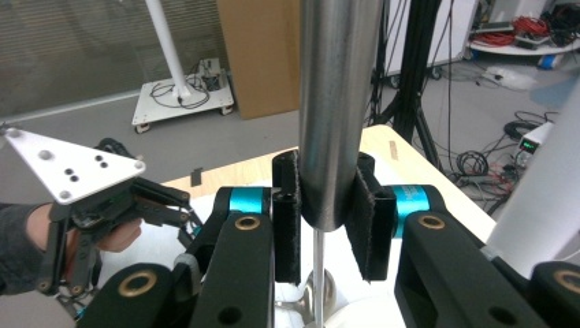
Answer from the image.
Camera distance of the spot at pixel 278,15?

Relative to the camera, the spot at pixel 278,15 sits at a depth of 1.64 metres.

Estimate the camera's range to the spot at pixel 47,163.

Seen from the camera, the spot at pixel 47,163 lies at a depth of 0.22 metres.

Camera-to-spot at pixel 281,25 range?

The z-distance from the camera to the spot at pixel 281,25 is 1.68 metres.

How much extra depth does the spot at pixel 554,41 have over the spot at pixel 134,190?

The extra depth of the spot at pixel 554,41 over the spot at pixel 134,190 is 1.95 metres.

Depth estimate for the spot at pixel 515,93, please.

From the viewpoint of this photo, the spot at pixel 515,93 is 1.99 metres away.

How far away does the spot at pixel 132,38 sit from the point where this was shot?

The distance between the lens and the spot at pixel 132,38 is 2.21 metres.

